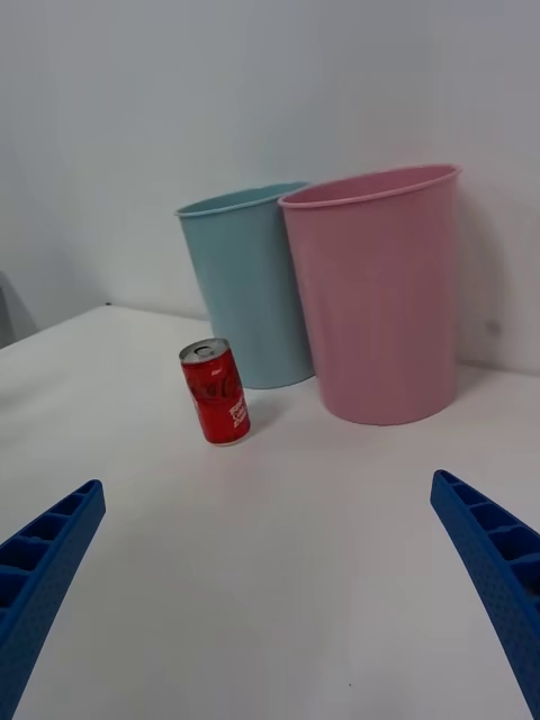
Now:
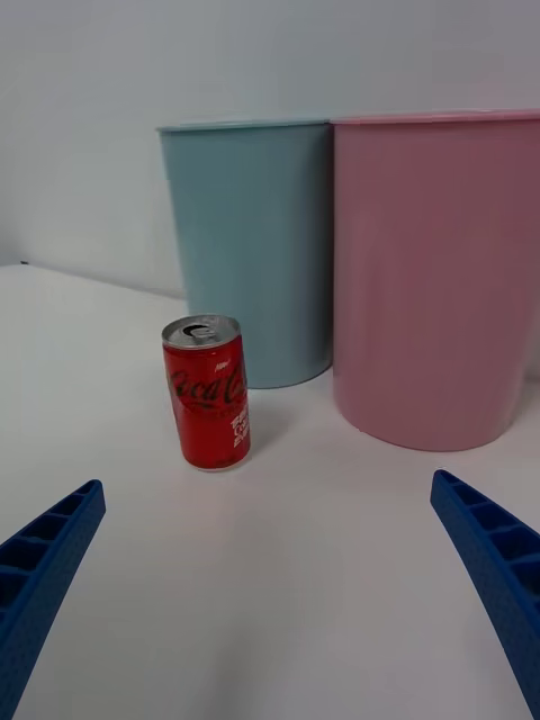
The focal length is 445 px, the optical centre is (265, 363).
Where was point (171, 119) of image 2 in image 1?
[199, 190]
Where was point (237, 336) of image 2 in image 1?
[227, 351]
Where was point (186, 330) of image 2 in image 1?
[195, 350]
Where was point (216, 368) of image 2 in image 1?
[212, 373]
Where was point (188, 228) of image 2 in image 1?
[203, 278]
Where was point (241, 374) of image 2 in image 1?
[234, 376]
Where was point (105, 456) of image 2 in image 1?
[154, 439]
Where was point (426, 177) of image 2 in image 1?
[328, 240]
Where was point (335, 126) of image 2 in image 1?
[283, 208]
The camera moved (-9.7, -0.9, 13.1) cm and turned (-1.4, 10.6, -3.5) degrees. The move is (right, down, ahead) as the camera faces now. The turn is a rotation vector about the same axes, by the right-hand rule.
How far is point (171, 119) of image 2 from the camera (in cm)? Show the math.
In image 1: (199, 190)
Lens distortion: small
Without the rotation = (199, 190) rotated by (1.4, -10.6, 3.5) degrees = (122, 163)
Shift in x = 122 - 171 = -49 px
Pixels from centre = 122 - 265 = -143 px
Depth = (focal length · move right - pixels from centre · move ahead) / shift = (445 · (-9.7) - (-143) · 13.1) / (-49) = (-4316.5 - (-1873.3)) / (-49) = -2443.2 / (-49) = 49.9 cm
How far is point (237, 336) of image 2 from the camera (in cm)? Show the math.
In image 1: (227, 351)
Lens distortion: small
Without the rotation = (227, 351) rotated by (1.4, -10.6, 3.5) degrees = (143, 335)
Shift in x = 143 - 237 = -94 px
Pixels from centre = 143 - 265 = -122 px
Depth = (focal length · move right - pixels from centre · move ahead) / shift = (445 · (-9.7) - (-122) · 13.1) / (-94) = (-4316.5 - (-1598.2)) / (-94) = -2718.3 / (-94) = 28.9 cm
